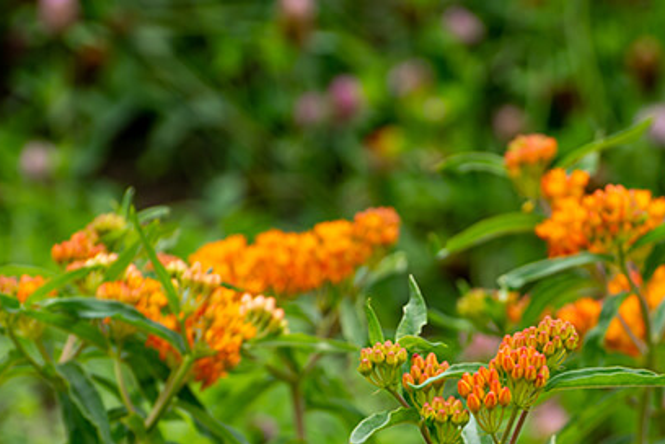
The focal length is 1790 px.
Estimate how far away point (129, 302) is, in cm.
55.7
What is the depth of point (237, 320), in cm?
55.5
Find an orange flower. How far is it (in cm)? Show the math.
Pixel: (302, 255)
Edges: (193, 261), (398, 235)
Size in pixels = sqrt((398 - 193)^2 + (261 - 235)^2) = 207 px
Physical size ≈ 7.4 cm
Distance = focal length * physical size / size in pixels = 1790 * 7.4 / 207 = 64.0 cm
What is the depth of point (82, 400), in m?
0.56
